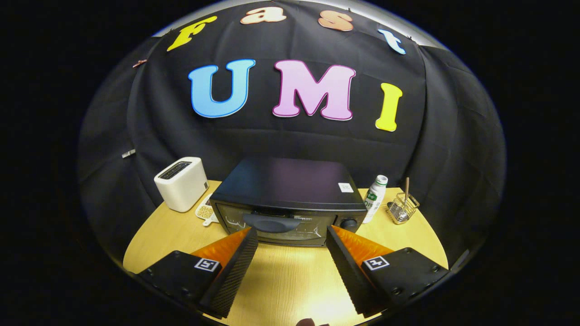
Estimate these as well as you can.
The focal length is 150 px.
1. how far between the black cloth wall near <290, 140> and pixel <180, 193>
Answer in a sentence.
Measured in 3D, the distance from the black cloth wall near <290, 140> to pixel <180, 193> is 56.4 centimeters.
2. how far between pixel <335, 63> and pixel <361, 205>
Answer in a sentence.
Measured in 3D, the distance from pixel <335, 63> to pixel <361, 205> is 72.2 centimeters.
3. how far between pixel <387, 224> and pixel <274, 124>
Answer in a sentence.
Measured in 3D, the distance from pixel <387, 224> to pixel <274, 124> is 68.4 centimeters.
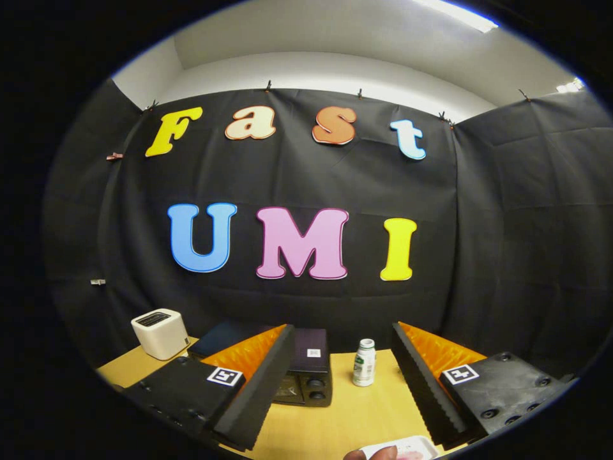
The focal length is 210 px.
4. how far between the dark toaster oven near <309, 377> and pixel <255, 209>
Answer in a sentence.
Measured in 3D, the distance from the dark toaster oven near <309, 377> to pixel <255, 209> is 70.1 centimeters.
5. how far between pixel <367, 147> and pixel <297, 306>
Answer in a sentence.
Measured in 3D, the distance from pixel <367, 147> to pixel <297, 306> is 85.4 centimeters.
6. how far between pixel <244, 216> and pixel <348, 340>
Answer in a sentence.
Measured in 3D, the distance from pixel <244, 216> to pixel <348, 340> is 76.9 centimeters.
